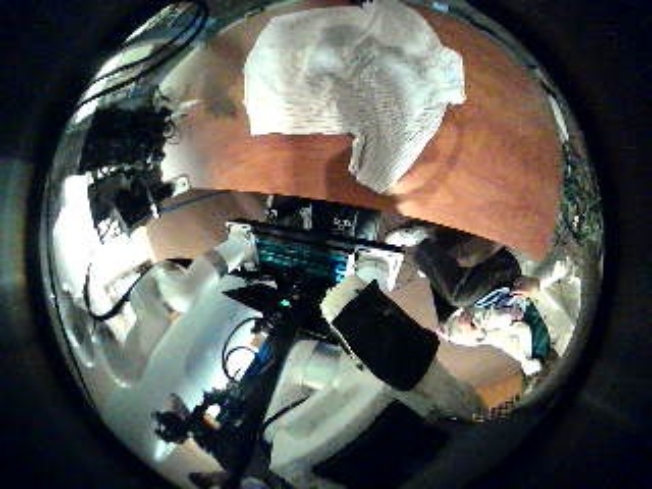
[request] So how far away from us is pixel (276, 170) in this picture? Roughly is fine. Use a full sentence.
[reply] The range from the camera to pixel (276, 170) is 32 cm.
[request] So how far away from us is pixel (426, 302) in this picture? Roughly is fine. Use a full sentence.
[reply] The range from the camera to pixel (426, 302) is 119 cm.
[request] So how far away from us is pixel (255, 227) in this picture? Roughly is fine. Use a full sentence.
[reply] The range from the camera to pixel (255, 227) is 48 cm.
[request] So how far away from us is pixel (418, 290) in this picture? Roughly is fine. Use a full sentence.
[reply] The range from the camera to pixel (418, 290) is 117 cm.
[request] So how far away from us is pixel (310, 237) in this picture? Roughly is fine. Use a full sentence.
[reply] The range from the camera to pixel (310, 237) is 44 cm.
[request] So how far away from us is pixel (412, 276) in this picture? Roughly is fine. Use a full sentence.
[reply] The range from the camera to pixel (412, 276) is 113 cm.
